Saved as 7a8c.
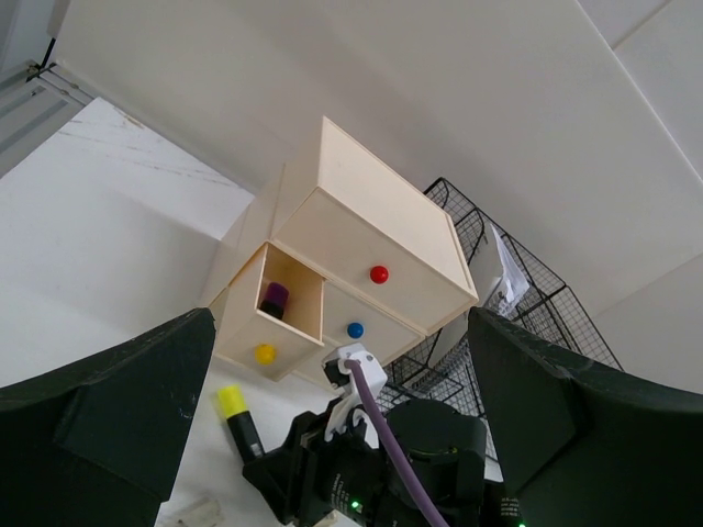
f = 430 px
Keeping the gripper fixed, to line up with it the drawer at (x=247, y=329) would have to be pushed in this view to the right.
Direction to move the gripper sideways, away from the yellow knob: right.
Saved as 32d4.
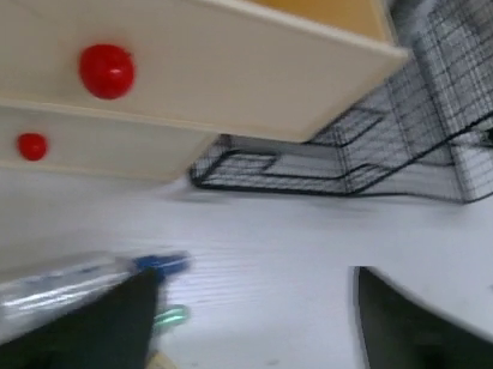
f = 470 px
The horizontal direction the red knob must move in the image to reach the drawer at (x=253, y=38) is right.
